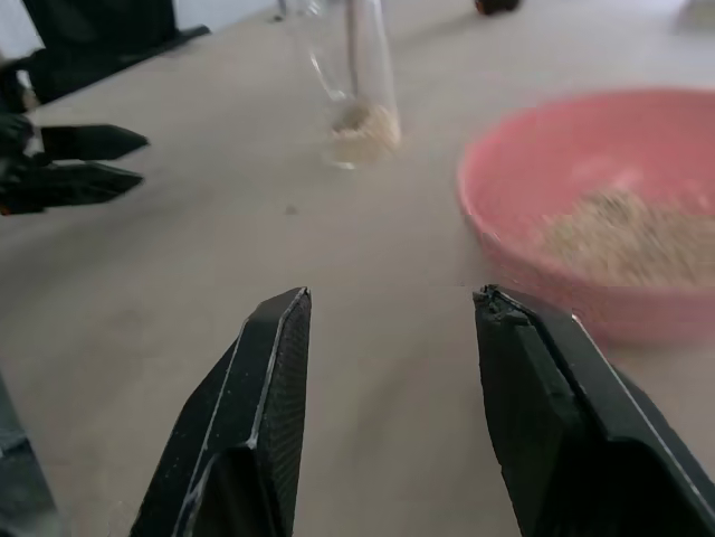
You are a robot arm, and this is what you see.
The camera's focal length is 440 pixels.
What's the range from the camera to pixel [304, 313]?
It's about 9.2 cm away.
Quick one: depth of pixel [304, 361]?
8.8 cm or so.
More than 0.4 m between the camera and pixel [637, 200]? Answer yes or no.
No
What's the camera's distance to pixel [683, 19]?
Estimated at 39.7 cm.
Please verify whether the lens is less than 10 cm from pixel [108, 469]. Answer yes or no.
No
